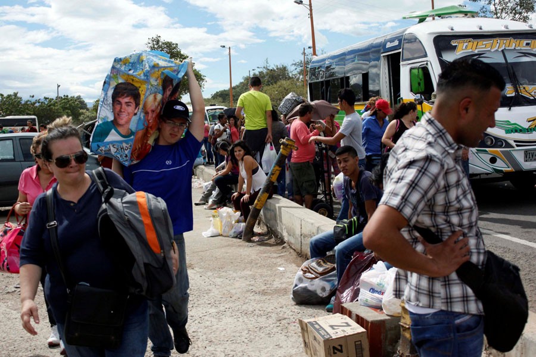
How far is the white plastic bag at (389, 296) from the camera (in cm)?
397.1
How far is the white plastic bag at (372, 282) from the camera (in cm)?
426.6
